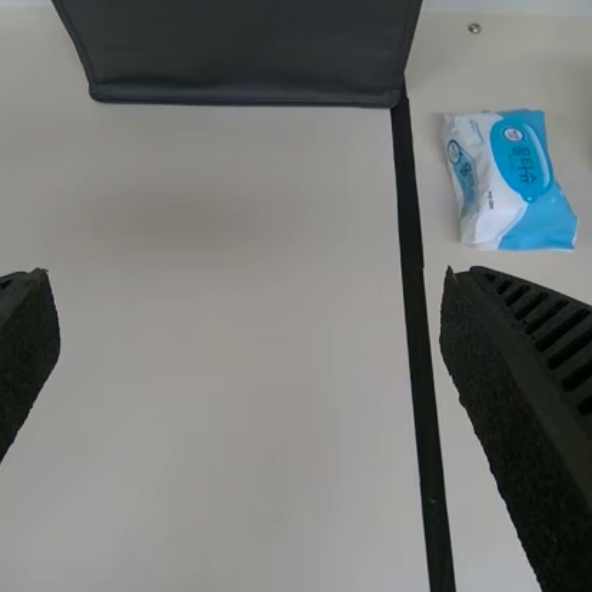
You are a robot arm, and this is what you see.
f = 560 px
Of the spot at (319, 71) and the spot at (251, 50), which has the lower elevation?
spot at (319, 71)
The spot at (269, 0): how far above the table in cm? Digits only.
11.6
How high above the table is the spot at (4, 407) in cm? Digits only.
33.8
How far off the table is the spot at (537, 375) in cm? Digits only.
35.4
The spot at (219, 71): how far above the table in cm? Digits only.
3.5
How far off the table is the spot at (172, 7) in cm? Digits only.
10.8
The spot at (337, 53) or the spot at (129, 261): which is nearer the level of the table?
spot at (129, 261)
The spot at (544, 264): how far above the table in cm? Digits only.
0.0
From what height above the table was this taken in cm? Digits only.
43.3
